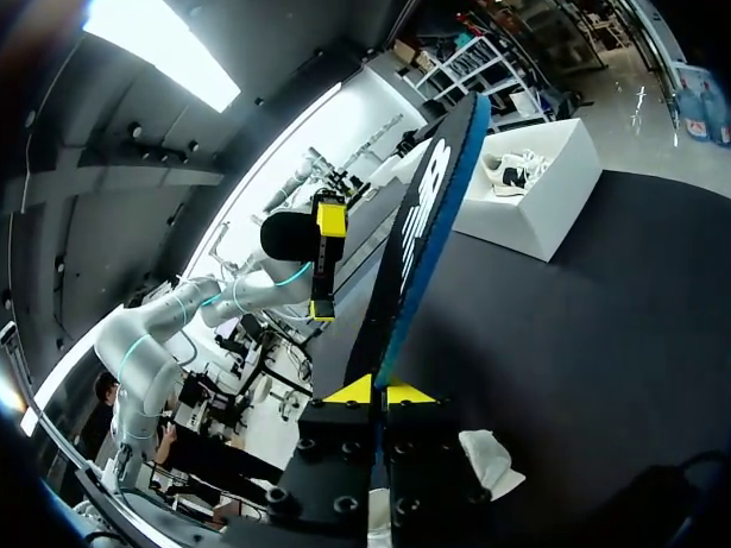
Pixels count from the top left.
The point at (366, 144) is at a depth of 354.6 cm.
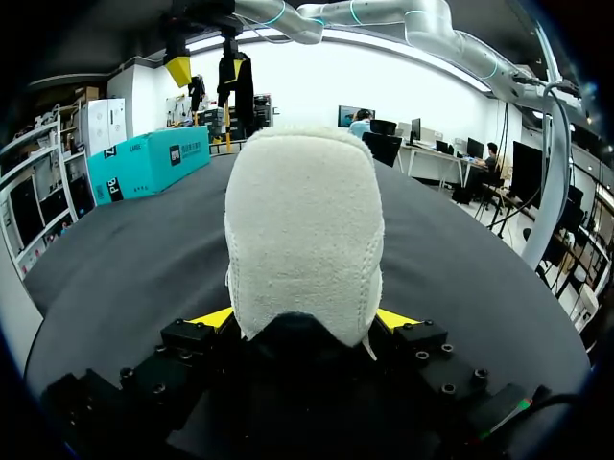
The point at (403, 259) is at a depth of 19.2 cm.
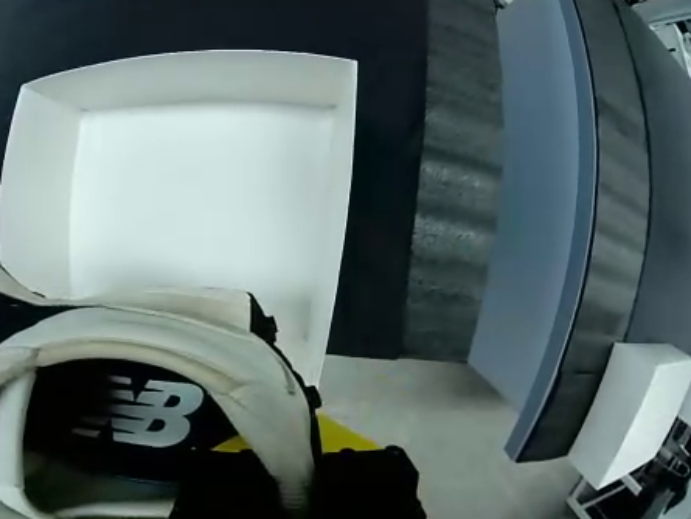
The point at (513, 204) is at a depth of 44.9 cm.
